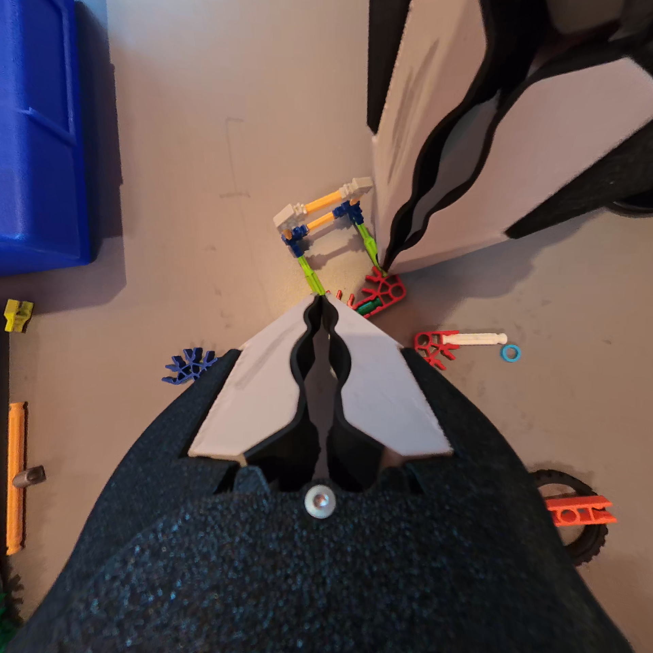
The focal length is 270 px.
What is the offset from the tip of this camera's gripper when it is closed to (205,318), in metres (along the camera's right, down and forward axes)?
(-0.072, 0.011, 0.012)

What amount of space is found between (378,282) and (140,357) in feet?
0.486

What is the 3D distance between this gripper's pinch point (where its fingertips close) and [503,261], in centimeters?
10.1

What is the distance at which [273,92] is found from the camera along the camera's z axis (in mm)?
168

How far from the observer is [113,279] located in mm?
169

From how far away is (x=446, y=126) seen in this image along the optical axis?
86 mm

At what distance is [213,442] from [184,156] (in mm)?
180

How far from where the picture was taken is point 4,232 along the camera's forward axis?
0.117 meters

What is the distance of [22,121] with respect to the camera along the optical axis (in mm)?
122

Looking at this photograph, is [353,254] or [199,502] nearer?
[199,502]

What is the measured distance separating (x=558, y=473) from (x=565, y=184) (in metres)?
0.143

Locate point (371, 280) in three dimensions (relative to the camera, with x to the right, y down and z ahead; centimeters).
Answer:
(2.6, -2.6, 15.6)

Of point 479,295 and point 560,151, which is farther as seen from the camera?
point 479,295

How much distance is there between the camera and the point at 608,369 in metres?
0.146

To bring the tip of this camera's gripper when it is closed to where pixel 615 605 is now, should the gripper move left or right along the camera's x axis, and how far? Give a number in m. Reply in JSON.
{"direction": "right", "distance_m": 0.146}

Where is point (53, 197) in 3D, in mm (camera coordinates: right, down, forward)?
(-132, -62, 132)

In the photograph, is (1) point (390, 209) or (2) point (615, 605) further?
(2) point (615, 605)

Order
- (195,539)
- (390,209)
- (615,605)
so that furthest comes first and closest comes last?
(615,605) > (390,209) > (195,539)

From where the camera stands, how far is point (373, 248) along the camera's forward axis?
0.153m

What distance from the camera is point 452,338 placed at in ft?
0.483

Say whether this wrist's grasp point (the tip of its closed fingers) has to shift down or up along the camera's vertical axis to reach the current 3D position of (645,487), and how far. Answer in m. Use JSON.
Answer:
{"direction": "down", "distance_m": 0.098}

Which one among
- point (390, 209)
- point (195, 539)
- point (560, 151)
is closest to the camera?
point (195, 539)

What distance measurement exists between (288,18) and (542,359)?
0.253 metres

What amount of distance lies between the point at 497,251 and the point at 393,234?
0.248 feet

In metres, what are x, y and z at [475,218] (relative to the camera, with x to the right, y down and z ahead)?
(0.049, -0.036, 0.091)

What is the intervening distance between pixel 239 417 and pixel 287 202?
0.442ft

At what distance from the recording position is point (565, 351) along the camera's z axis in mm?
148
